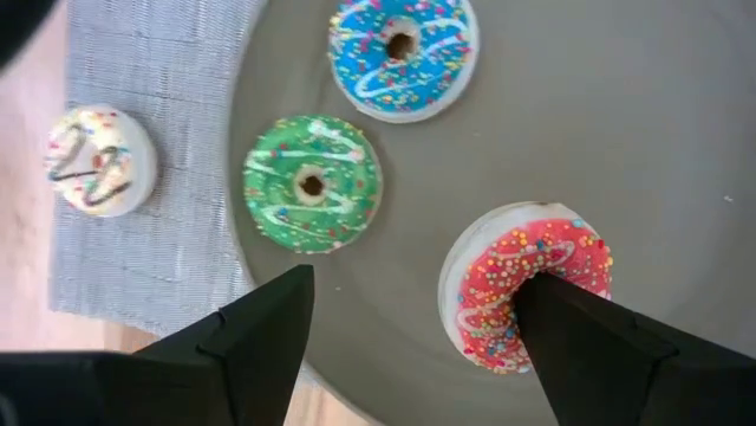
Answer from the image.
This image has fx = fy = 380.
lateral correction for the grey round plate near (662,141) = Right: 8.0 centimeters.
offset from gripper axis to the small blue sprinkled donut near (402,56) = Left: 0.3 centimeters / up: 6.2 centimeters.
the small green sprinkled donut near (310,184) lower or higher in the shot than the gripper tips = Higher.
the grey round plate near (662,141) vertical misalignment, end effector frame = Up: 3.7 centimeters.
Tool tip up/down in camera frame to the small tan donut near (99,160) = Up.
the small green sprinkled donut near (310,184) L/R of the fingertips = Left.
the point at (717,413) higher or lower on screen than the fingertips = Lower.
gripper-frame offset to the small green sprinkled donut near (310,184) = Left: 3.5 centimeters / up: 2.0 centimeters / forward: 3.4 centimeters.
